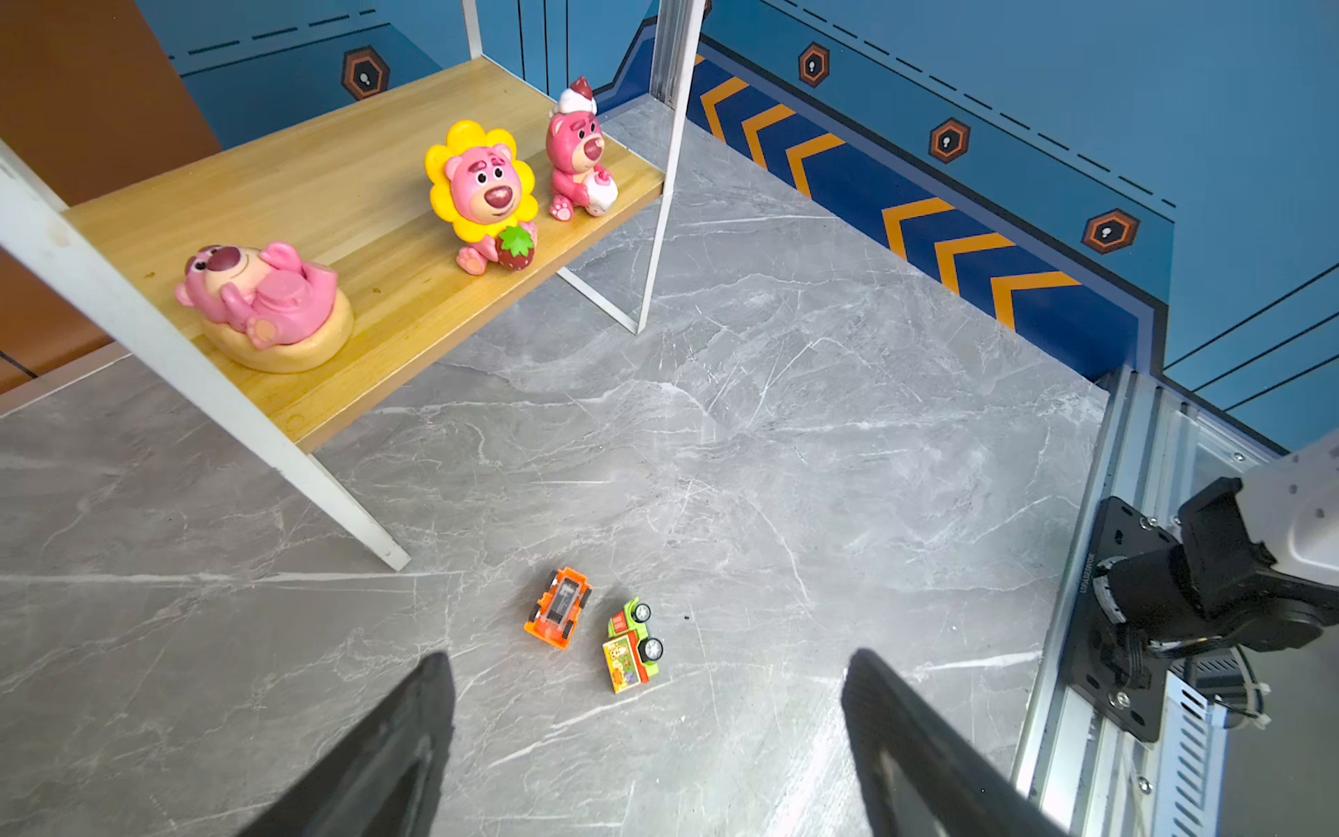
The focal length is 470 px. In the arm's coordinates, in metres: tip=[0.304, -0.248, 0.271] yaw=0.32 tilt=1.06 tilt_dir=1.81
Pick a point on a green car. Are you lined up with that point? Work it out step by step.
Green car: at (632, 646)
Going straight down, the gripper lands at: (590, 726)
Gap right in the image ≈ 0.024 m
Gap up in the image ≈ 0.041 m
Image right, in the arm's axes = (cos(yaw), sin(yaw)) = (cos(0.32), sin(0.32)) = (0.949, 0.315)
Image up, in the arm's axes = (-sin(yaw), cos(yaw)) = (-0.315, 0.949)
Move = gap right × image right + gap up × image up = 0.024 × (0.949, 0.315) + 0.041 × (-0.315, 0.949) = (0.010, 0.046) m
Goal = tip + move = (0.304, -0.248) + (0.010, 0.046) = (0.314, -0.202) m
Length of the move = √(0.010² + 0.046²) = 0.047 m
Lined up (within 0.02 m)? 0.047 ≥ 0.02, so no
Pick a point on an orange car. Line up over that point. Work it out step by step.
Orange car: at (559, 608)
Going straight down, the gripper lands at: (590, 726)
Gap right in the image ≈ -0.026 m
Gap up in the image ≈ 0.061 m
Image right, in the arm's axes = (cos(yaw), sin(yaw)) = (cos(0.32), sin(0.32)) = (0.949, 0.315)
Image up, in the arm's axes = (-sin(yaw), cos(yaw)) = (-0.315, 0.949)
Move = gap right × image right + gap up × image up = -0.026 × (0.949, 0.315) + 0.061 × (-0.315, 0.949) = (-0.044, 0.050) m
Goal = tip + move = (0.304, -0.248) + (-0.044, 0.050) = (0.260, -0.198) m
Length of the move = √((-0.044)² + 0.050²) = 0.067 m
Lined up already (within 0.02 m)? 0.067 ≥ 0.02, so no
